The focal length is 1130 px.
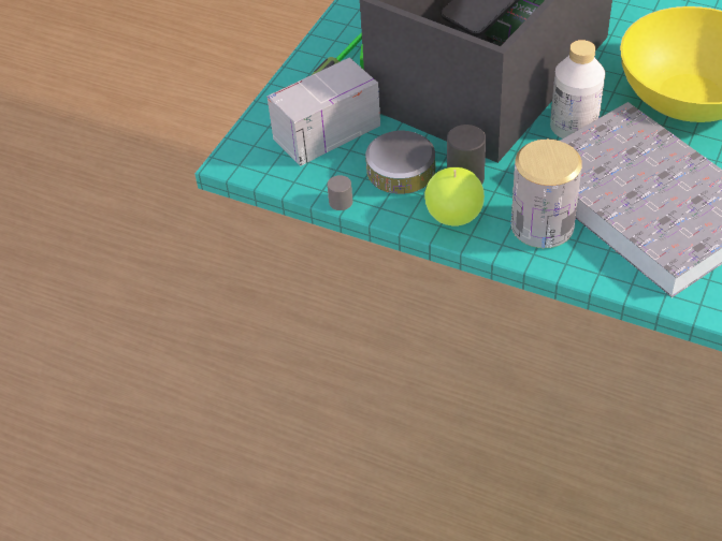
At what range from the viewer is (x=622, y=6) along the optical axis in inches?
63.24

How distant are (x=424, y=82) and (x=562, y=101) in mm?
172

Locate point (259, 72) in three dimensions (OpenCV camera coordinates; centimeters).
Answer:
(-25.4, -49.7, 285.3)

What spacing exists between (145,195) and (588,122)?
4.606 feet

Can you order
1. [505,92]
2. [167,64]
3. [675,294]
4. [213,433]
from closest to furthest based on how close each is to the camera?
[675,294], [505,92], [213,433], [167,64]

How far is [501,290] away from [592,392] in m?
0.306

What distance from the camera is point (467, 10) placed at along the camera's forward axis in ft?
4.738

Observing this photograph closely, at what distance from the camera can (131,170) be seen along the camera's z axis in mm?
2639

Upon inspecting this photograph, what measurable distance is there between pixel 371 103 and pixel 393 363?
897 millimetres

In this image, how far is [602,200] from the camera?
4.291 feet

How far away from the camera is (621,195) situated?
4.300 ft

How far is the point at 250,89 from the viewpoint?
2810 millimetres

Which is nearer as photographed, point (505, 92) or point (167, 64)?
point (505, 92)

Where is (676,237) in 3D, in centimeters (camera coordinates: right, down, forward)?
(35.5, -3.7, 126.3)

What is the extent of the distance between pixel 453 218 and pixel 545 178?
12.8 cm

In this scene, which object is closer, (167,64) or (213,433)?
(213,433)

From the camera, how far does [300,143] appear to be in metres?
1.395

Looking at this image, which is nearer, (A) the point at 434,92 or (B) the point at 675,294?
(B) the point at 675,294

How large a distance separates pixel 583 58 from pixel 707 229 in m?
0.255

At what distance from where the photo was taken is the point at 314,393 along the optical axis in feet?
7.198

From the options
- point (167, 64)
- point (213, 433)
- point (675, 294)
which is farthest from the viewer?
point (167, 64)

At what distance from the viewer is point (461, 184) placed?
4.253ft

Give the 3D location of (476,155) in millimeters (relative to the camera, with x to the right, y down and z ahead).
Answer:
(136, -136, 1333)
